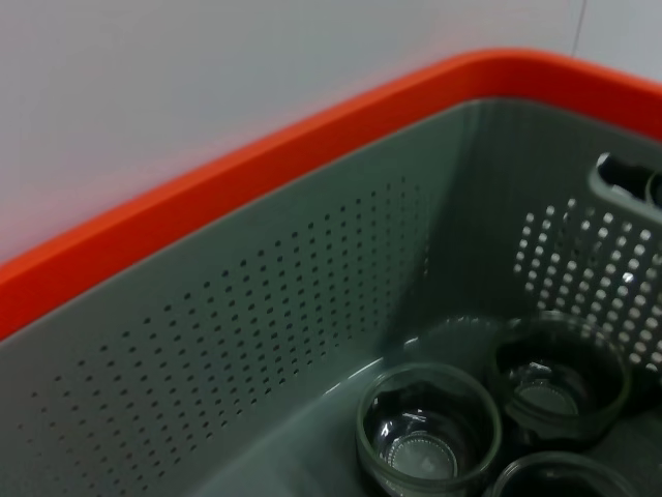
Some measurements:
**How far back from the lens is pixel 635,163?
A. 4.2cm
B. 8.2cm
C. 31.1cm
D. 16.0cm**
C

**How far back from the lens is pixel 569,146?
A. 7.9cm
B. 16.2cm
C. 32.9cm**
C

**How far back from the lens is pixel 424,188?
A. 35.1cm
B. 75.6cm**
A

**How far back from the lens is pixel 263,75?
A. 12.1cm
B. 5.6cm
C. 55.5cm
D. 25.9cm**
D

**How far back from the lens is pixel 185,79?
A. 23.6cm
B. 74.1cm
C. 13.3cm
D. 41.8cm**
A

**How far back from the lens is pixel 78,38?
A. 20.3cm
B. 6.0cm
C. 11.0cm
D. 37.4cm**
A

